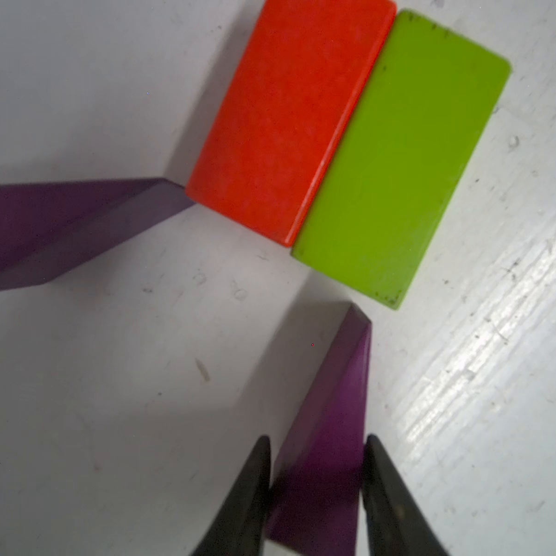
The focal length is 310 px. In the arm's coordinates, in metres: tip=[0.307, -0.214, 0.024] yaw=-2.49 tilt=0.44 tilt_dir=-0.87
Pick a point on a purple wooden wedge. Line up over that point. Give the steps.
Purple wooden wedge: pixel (22, 232)
Spot straight below the gripper: (316, 448)
Error right in the image ≈ -0.073 m
Error up in the image ≈ 0.061 m
Image right, in the arm's axes = (cos(yaw), sin(yaw)) = (cos(-2.49), sin(-2.49)) = (-0.795, -0.606)
Image up, in the arm's axes = (-sin(yaw), cos(yaw)) = (0.606, -0.795)
Move = error right × image right + error up × image up = -0.073 × (-0.795, -0.606) + 0.061 × (0.606, -0.795) = (0.095, -0.004) m
Target = tip + move = (0.307, -0.214) + (0.095, -0.004) = (0.402, -0.218) m
Distance to move = √(0.095² + (-0.004)²) = 0.095 m
Lined up before the move (within 0.02 m)? 0.095 ≥ 0.02, so no
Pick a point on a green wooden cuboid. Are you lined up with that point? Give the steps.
Green wooden cuboid: pixel (436, 82)
Spot straight below the gripper: (316, 448)
Error right in the image ≈ 0.029 m
Error up in the image ≈ 0.092 m
Image right, in the arm's axes = (cos(yaw), sin(yaw)) = (cos(-2.49), sin(-2.49)) = (-0.795, -0.606)
Image up, in the arm's axes = (-sin(yaw), cos(yaw)) = (0.606, -0.795)
Move = error right × image right + error up × image up = 0.029 × (-0.795, -0.606) + 0.092 × (0.606, -0.795) = (0.033, -0.091) m
Target = tip + move = (0.307, -0.214) + (0.033, -0.091) = (0.340, -0.305) m
Distance to move = √(0.033² + (-0.091)²) = 0.097 m
Lined up (within 0.02 m)? 0.097 ≥ 0.02, so no
